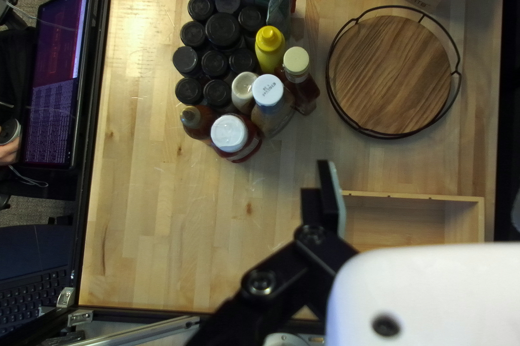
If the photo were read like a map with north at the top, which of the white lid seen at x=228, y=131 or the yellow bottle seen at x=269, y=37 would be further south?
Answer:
the white lid
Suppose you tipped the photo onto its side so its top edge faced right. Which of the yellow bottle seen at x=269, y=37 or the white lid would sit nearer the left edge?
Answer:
the white lid
